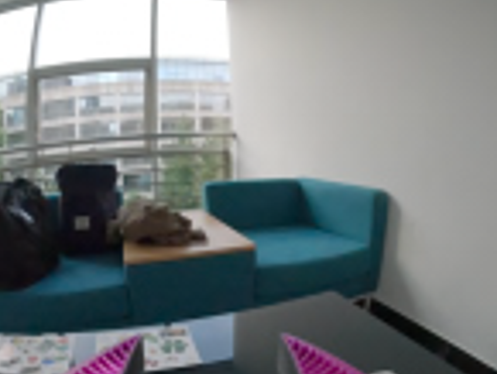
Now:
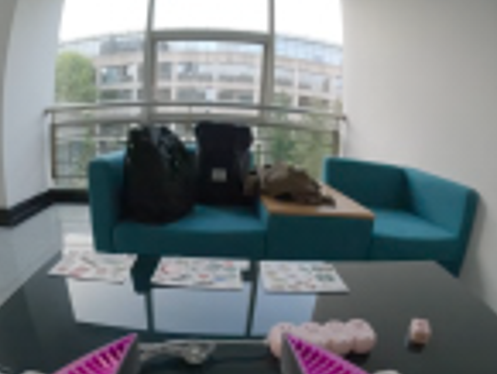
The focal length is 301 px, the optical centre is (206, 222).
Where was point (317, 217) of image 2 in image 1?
[183, 260]
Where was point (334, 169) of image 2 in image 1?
[213, 196]
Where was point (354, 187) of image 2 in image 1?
[238, 212]
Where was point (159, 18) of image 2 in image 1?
[42, 55]
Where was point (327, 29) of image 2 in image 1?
[213, 45]
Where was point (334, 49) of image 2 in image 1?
[220, 66]
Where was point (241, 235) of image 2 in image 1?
[100, 292]
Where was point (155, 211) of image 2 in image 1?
[12, 275]
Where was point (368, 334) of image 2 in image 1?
out of view
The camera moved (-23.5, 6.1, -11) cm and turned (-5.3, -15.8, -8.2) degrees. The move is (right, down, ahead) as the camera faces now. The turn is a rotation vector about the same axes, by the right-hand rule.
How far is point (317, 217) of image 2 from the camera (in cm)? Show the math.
Same point in image 1: (183, 260)
Lens distortion: too large to triangulate
Depth ~ 107.5 cm
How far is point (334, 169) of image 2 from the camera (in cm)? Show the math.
Same point in image 1: (213, 196)
Lens distortion: too large to triangulate
Depth ~ 165.5 cm
